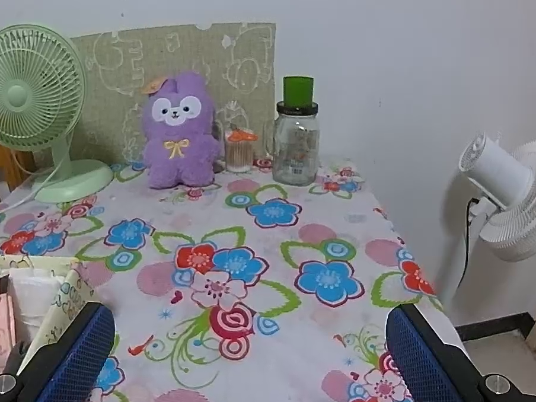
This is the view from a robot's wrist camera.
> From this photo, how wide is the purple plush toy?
My estimate is 127 mm.
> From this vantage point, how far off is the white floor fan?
It's 593 mm away.
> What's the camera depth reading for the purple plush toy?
The depth is 626 mm.
